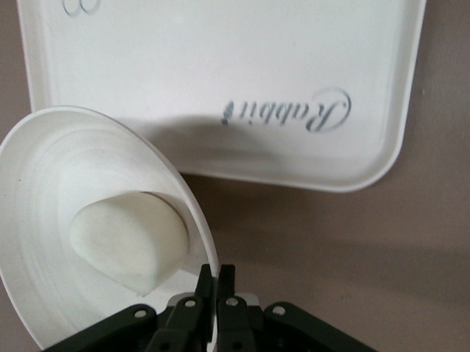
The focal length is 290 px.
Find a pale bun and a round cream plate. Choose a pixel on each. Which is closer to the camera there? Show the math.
Pale bun: at (128, 241), depth ≈ 15.6 cm
Round cream plate: at (37, 213), depth ≈ 21.5 cm
Compare the depths: 15.6 < 21.5
Answer: pale bun
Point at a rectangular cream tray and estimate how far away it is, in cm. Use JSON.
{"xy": [219, 58], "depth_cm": 19.8}
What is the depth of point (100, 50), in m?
0.234
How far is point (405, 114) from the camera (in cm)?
16.1
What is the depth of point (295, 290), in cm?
21.7
